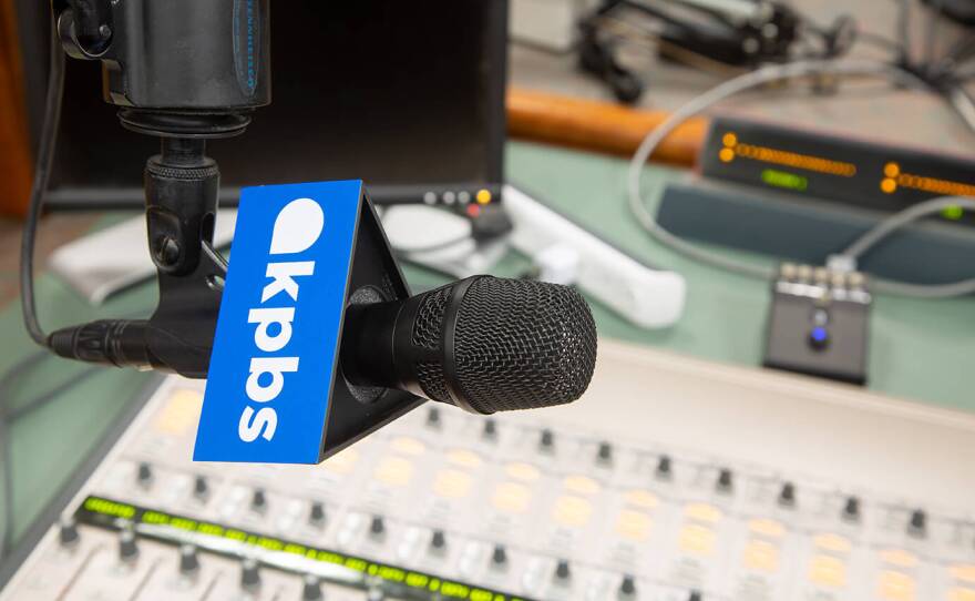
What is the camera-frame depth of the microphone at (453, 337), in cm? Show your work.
Opposite edges: (340, 345), (597, 345)
True size across the line of sight ≈ 10.1 cm
Apparent size = 597 - 340 = 257 px
Focal length ≈ 960 px
Distance from the camera = focal length * true size / apparent size = 960 * 10.1 / 257 = 37.7 cm
